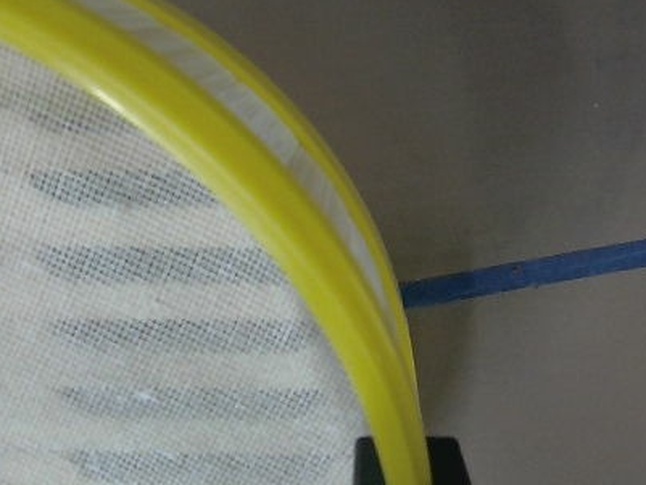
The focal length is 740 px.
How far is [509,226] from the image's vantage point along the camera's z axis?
0.26 metres

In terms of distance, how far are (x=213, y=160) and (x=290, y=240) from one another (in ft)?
0.05

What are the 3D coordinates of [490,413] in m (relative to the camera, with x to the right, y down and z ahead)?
(0.063, 0.064, 0.279)

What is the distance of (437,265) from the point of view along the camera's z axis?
26.5 centimetres

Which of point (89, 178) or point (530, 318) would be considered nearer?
point (89, 178)

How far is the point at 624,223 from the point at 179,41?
0.19m

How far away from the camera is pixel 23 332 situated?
0.16m

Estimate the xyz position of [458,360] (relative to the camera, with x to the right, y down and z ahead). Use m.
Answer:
(0.050, 0.043, 0.274)

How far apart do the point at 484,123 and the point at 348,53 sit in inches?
2.03

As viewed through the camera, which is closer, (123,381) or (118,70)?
(118,70)

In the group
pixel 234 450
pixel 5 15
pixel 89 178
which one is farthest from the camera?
pixel 234 450

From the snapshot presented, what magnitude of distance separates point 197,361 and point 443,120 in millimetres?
135

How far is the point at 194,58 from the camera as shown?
114mm

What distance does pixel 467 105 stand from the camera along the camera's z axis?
249 mm

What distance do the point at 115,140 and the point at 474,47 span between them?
147 mm

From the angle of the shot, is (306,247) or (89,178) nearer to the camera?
(306,247)

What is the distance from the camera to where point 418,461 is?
0.12 m

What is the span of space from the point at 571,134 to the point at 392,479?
0.542 feet

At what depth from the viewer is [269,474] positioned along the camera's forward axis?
161mm

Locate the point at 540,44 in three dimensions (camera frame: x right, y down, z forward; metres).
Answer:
(0.072, -0.066, 0.243)

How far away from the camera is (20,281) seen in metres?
0.15

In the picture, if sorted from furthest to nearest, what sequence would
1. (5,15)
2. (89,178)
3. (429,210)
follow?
1. (429,210)
2. (89,178)
3. (5,15)

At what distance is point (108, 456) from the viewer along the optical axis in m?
0.17
